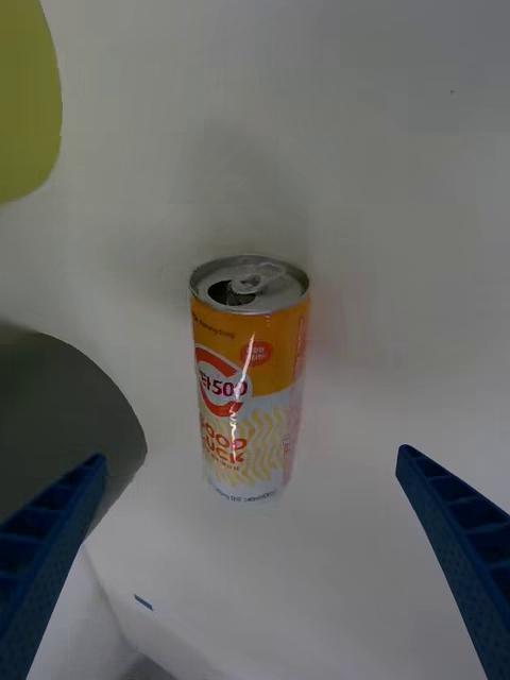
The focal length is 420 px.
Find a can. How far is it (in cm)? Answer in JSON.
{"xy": [250, 376], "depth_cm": 17.7}
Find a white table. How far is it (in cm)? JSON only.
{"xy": [404, 159], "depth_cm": 15.2}
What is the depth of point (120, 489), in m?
0.346
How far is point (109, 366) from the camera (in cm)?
32.0
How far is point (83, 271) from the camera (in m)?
0.276
